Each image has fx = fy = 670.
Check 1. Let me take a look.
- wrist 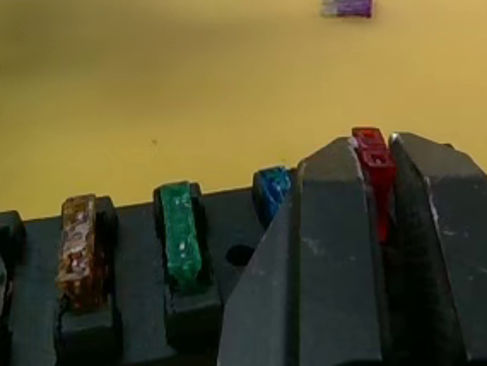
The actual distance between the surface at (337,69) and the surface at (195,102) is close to 4.3 cm.
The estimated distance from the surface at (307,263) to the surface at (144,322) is 3.9 cm.
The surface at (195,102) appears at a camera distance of 18.3 cm.
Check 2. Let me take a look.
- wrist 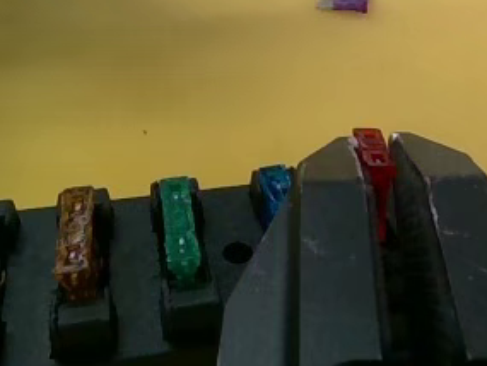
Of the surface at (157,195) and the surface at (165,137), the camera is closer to the surface at (157,195).
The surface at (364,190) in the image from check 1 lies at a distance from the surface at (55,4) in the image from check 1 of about 18.4 cm.
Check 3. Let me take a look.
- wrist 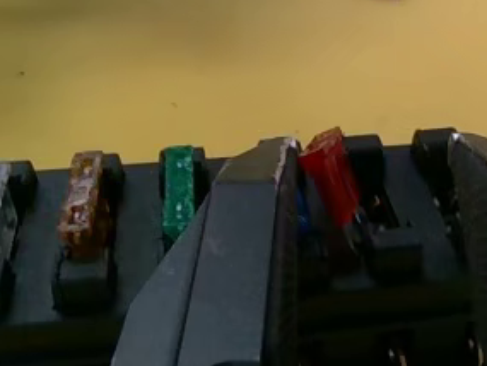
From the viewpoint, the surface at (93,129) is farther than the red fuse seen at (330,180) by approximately 6.0 cm.
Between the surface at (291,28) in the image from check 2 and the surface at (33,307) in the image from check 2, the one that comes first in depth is the surface at (33,307) in the image from check 2.
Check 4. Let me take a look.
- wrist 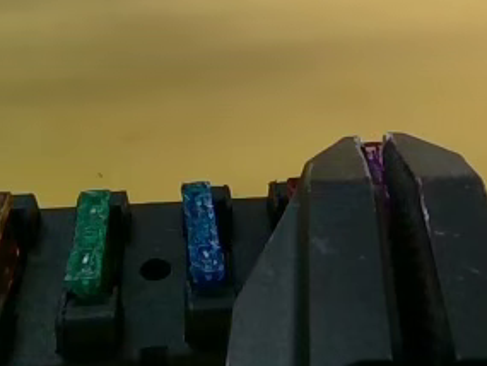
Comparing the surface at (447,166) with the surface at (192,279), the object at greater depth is the surface at (192,279).
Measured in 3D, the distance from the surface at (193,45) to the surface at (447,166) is 15.4 cm.
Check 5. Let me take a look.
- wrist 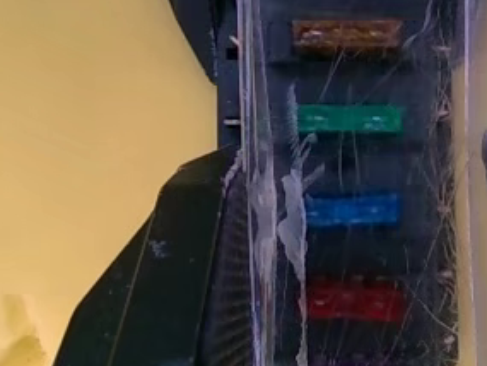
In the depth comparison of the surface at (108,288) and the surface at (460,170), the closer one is the surface at (108,288).
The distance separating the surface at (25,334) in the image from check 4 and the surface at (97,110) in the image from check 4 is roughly 9.5 cm.
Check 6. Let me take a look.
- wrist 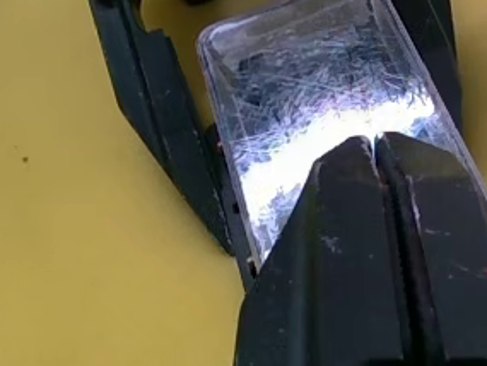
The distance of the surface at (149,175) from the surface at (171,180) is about 1.1 cm.
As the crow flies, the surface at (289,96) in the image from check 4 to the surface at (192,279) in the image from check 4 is 9.8 cm.
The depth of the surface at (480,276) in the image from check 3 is 8.9 cm.
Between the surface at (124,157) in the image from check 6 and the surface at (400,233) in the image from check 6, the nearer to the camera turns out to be the surface at (400,233) in the image from check 6.
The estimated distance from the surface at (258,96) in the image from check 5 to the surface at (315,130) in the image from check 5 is 1.0 cm.
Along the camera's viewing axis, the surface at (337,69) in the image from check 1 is 19.4 cm out.
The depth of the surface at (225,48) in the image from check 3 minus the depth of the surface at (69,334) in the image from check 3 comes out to 9.0 cm.
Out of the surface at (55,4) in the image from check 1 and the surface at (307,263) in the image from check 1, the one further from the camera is the surface at (55,4) in the image from check 1.
